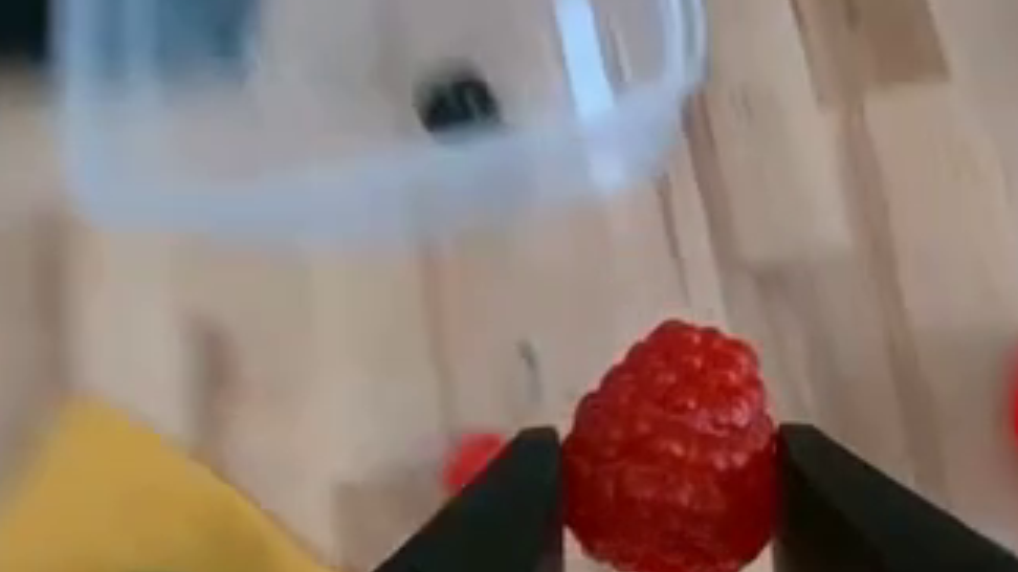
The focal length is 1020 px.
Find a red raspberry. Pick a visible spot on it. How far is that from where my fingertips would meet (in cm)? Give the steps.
Where the fingertips would meet: at (678, 475), depth ~ 10.9 cm
Red raspberry: at (664, 454), depth ~ 10.0 cm
Ahead = object depth - fingertip depth = 10.0 - 10.9 = -0.9 cm
Right of the fingertips ~ -0.2 cm
Down from the fingertips ~ -0.4 cm
Total distance = sqrt(ahead**2 + right**2 + down**2) = sqrt((-0.9)**2 + (-0.2)**2 + (-0.4)**2) = 1.0 cm
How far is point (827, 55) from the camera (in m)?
0.346
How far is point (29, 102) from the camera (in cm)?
38.5
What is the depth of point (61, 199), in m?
0.370
